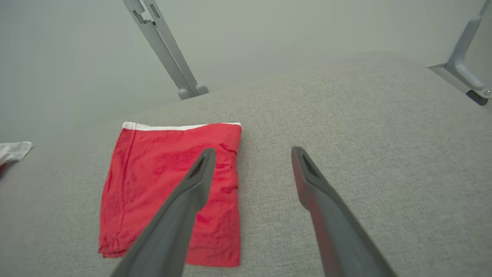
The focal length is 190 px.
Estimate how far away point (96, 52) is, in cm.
58.7
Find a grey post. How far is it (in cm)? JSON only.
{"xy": [165, 45], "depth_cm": 58.9}
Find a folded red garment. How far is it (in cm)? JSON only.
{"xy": [153, 184], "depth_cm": 22.0}
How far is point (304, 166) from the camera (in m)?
0.09
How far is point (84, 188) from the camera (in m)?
0.29
